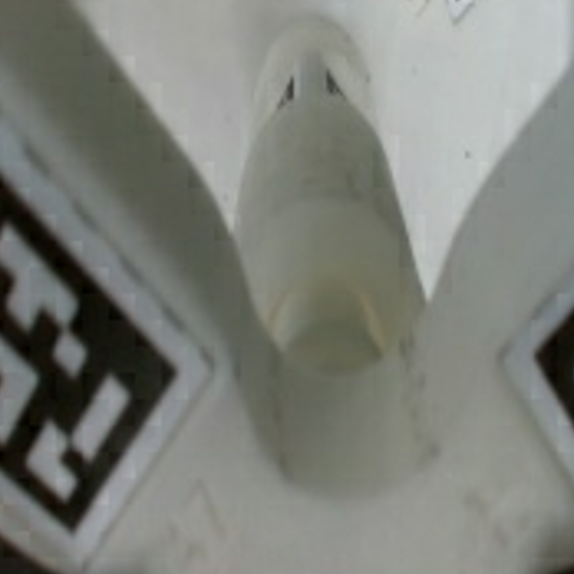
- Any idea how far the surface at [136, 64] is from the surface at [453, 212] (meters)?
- 0.114 m
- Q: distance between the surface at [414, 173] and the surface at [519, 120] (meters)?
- 0.037 m
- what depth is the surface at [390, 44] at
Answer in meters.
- 0.173 m
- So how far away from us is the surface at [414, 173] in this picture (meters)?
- 0.183 m
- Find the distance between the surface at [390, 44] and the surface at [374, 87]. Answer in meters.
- 0.009 m
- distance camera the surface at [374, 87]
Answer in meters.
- 0.176 m
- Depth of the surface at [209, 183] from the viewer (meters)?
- 0.184 m
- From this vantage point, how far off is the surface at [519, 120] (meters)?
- 0.178 m
